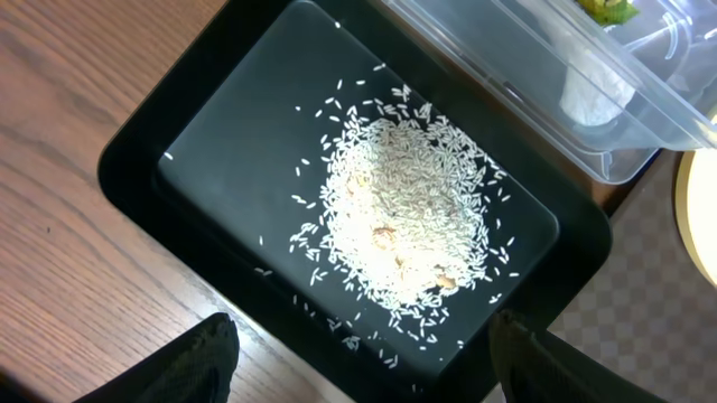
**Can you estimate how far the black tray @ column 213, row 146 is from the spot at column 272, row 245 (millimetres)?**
79 millimetres or so.

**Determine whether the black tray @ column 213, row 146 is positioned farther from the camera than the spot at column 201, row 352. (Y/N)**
Y

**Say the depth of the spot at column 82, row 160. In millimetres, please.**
247 millimetres, roughly.

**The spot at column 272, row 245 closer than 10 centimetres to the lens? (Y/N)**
N

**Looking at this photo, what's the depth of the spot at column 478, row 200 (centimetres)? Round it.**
The camera is 25 centimetres from the spot at column 478, row 200.

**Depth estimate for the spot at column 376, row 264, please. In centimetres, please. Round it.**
I'd estimate 25 centimetres.

